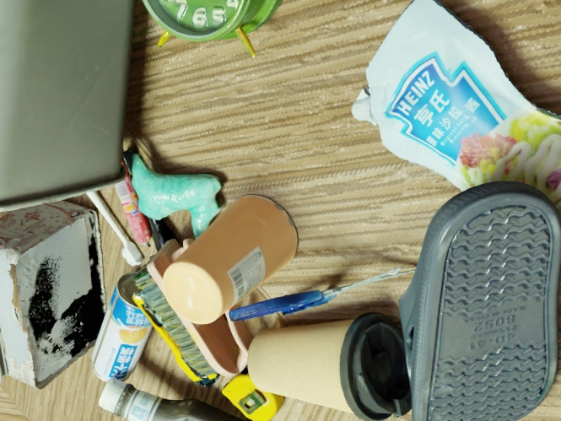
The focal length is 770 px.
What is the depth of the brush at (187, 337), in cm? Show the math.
Edges: (152, 257), (234, 376)
True span across the view ≈ 14.0 cm
Apparent span = √((234 - 152)² + (376 - 257)²) = 145 px
Distance from the camera = focal length × true span / apparent span = 770 × 14.0 / 145 = 74.3 cm
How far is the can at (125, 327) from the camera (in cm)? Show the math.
Edges: (136, 272), (101, 379)
True span across the view ≈ 12.4 cm
Apparent span = √((136 - 101)² + (379 - 272)²) = 113 px
Distance from the camera = focal length × true span / apparent span = 770 × 12.4 / 113 = 84.5 cm
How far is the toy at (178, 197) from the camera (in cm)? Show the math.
Edges: (131, 184), (219, 209)
True span across the view ≈ 8.7 cm
Apparent span = √((219 - 131)² + (209 - 184)²) = 91 px
Distance from the camera = focal length × true span / apparent span = 770 × 8.7 / 91 = 73.6 cm
